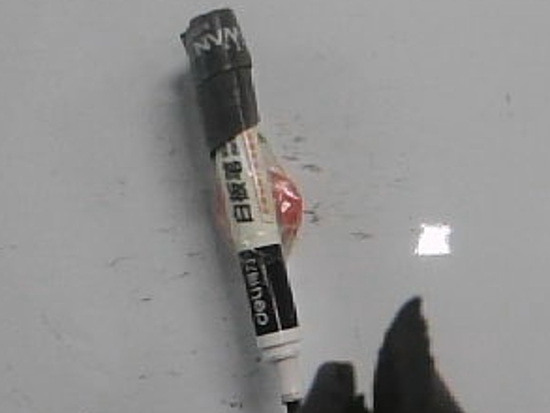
range to point (443,149) (cm): 32.6
marker pixel: (244,209)
